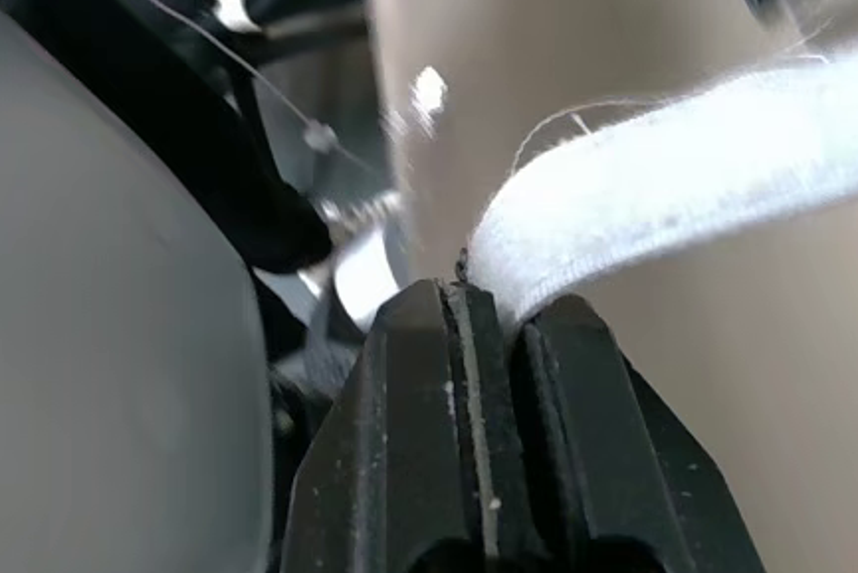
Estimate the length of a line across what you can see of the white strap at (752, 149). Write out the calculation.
True size ≈ 1.5 cm
Edges: (731, 80), (773, 219)
Apparent size = √((773 − 731)² + (219 − 80)²) = 145 px
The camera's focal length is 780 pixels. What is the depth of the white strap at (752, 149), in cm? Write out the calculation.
Distance = focal length × true size ÷ apparent size = 780 × 1.5 ÷ 145 = 8.1 cm
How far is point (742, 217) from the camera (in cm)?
7.5
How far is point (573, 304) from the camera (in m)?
0.074
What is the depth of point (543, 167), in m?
0.084
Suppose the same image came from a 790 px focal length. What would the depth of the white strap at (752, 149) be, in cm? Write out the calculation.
Distance = focal length × true size ÷ apparent size = 790 × 1.5 ÷ 145 = 8.2 cm
